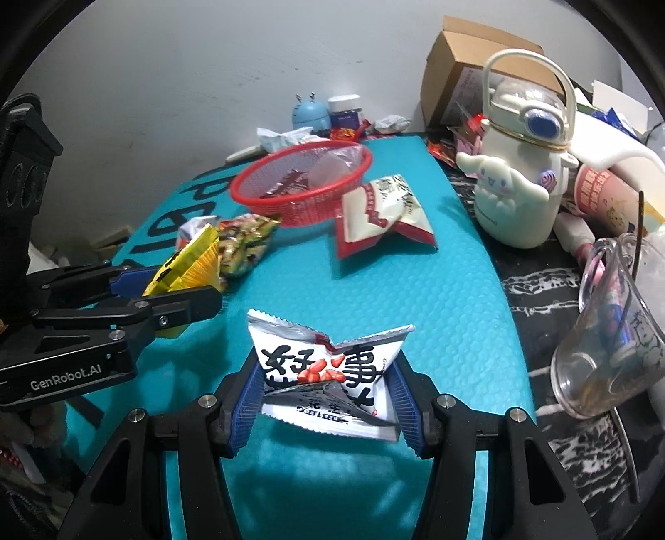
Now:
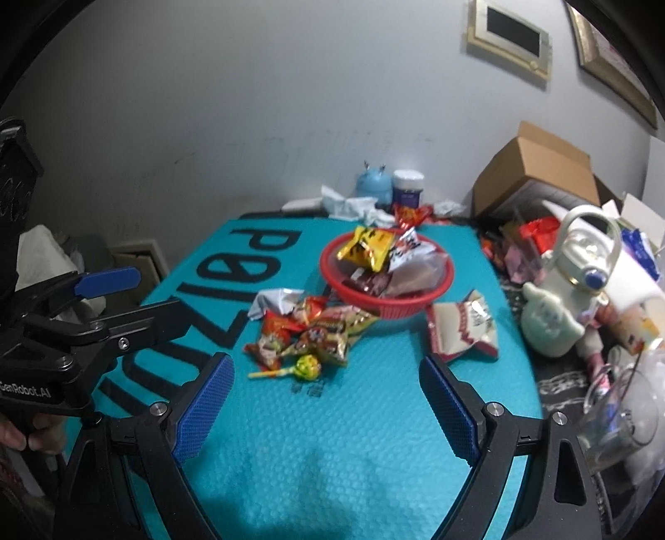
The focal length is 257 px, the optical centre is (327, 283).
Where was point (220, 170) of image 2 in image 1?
[168, 142]
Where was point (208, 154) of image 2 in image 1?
[155, 130]
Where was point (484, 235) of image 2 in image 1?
[435, 142]
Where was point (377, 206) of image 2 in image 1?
[312, 133]
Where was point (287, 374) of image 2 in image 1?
hidden
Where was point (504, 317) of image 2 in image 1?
[449, 206]
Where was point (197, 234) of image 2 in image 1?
hidden
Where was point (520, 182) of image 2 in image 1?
[455, 73]
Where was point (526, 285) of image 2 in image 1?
[461, 156]
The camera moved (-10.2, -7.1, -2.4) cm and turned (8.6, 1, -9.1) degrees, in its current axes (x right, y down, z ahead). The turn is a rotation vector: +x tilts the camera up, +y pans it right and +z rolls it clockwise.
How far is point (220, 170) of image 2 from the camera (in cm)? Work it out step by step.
Match in image 1: (168, 142)
Lens distortion: too large to triangulate
Depth by eye ≈ 62.1 cm
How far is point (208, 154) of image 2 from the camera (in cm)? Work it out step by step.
Match in image 1: (155, 130)
Lens distortion: too large to triangulate
Depth by eye ≈ 59.4 cm
